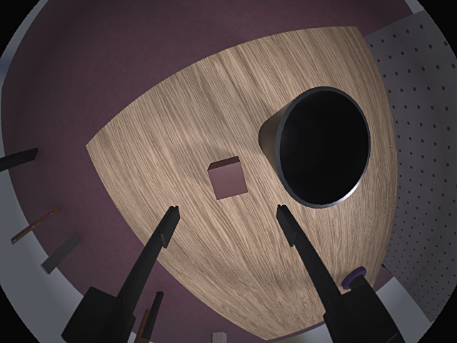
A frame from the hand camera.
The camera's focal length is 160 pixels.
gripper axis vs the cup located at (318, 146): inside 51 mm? No
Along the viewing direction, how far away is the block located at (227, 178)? Approx. 173 mm
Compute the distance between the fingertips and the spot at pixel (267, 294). Approx. 318 mm
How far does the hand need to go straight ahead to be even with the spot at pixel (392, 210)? Approx. 89 mm
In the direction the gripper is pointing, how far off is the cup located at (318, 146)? Approx. 45 mm
